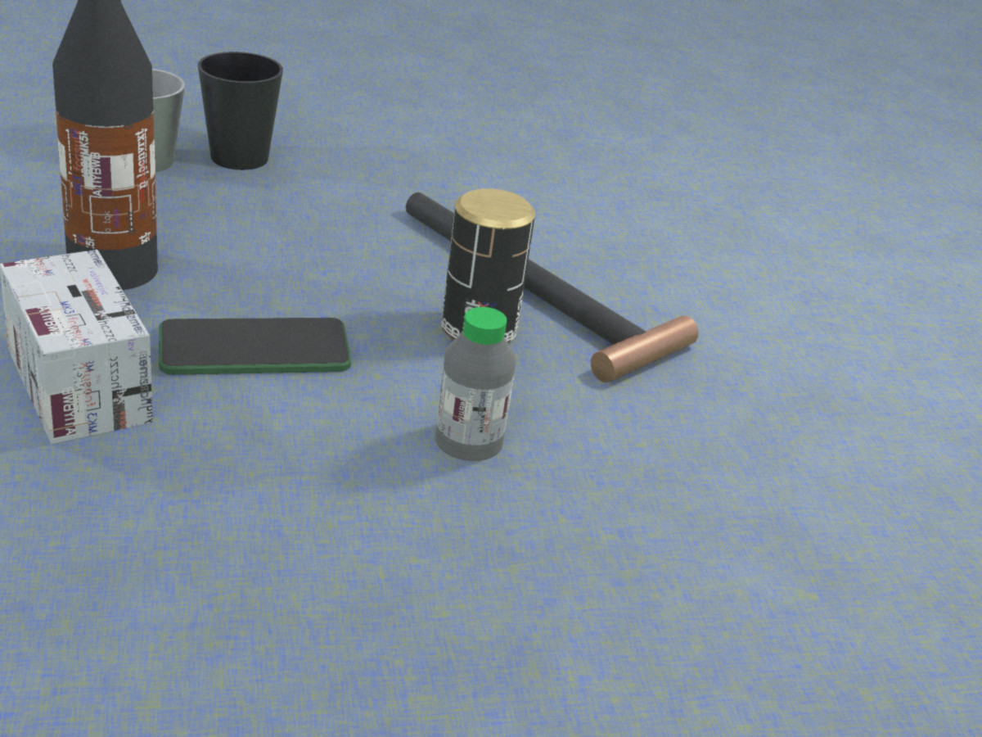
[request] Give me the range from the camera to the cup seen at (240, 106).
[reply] around 1246 mm
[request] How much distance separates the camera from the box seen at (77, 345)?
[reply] around 861 mm
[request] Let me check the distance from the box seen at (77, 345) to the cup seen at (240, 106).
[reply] around 457 mm
